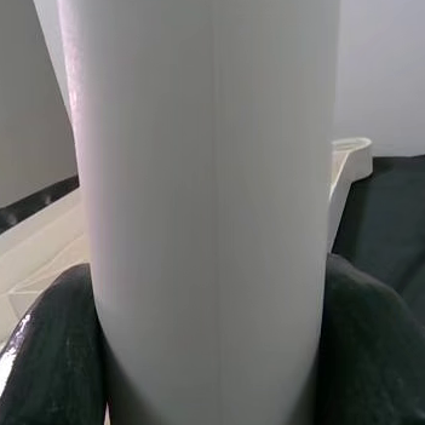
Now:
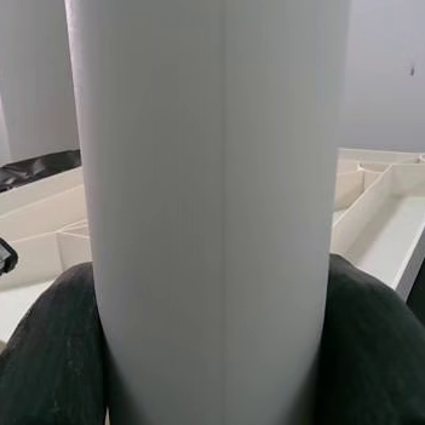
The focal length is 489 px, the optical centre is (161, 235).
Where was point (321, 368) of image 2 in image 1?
on the gripper
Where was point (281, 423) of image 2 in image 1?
on the gripper
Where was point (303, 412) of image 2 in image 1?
on the gripper
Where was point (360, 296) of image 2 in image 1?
on the gripper
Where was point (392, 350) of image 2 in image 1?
on the gripper
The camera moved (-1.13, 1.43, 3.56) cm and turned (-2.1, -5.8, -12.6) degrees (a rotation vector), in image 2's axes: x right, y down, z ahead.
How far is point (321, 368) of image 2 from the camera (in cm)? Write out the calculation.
In image 1: it moves with the camera, so can't triangulate
Depth by eye ≈ 7.1 cm
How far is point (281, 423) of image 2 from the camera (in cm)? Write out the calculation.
In image 1: it moves with the camera, so can't triangulate
Depth by eye ≈ 7.0 cm
